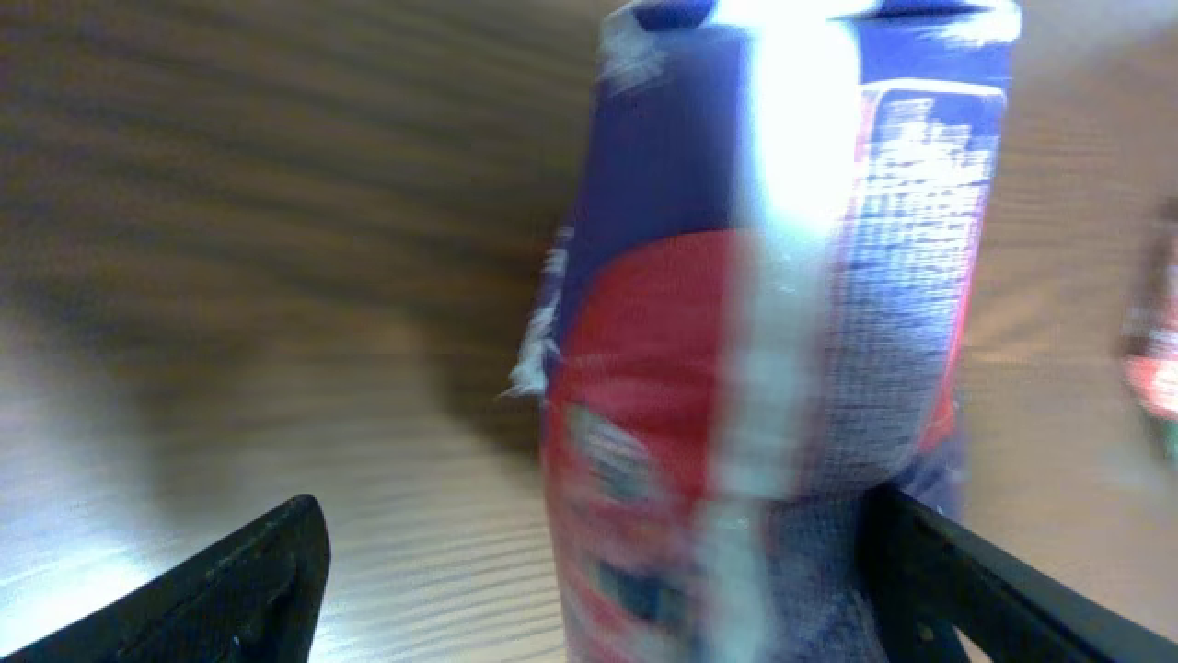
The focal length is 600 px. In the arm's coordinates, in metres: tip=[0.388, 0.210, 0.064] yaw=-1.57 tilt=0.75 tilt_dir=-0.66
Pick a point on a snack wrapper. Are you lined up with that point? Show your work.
Snack wrapper: pixel (739, 356)
Going straight down, the gripper lands at: (582, 548)
Offset right in the image ≈ 0.010 m
Offset up in the image ≈ 0.029 m
Image right, in the arm's axes = (cos(yaw), sin(yaw)) = (cos(-1.57), sin(-1.57)) = (0.001, -1.000)
Image up, in the arm's axes = (-sin(yaw), cos(yaw)) = (1.000, 0.001)
Move = offset right · image right + offset up · image up = 0.010 · (0.001, -1.000) + 0.029 · (1.000, 0.001) = (0.029, -0.010) m
Goal = tip + move = (0.388, 0.210) + (0.029, -0.010) = (0.417, 0.200) m
Distance to move = √(0.029² + (-0.010)²) = 0.031 m
Lined up (within 0.02 m)? 0.031 ≥ 0.02, so no
